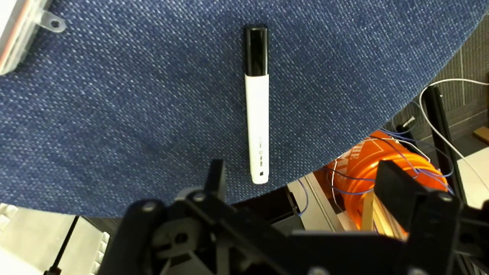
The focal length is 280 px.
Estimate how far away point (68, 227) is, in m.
1.102
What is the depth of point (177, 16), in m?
0.197
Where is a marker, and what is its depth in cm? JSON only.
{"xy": [257, 31], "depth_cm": 19.6}
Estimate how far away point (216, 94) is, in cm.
23.2
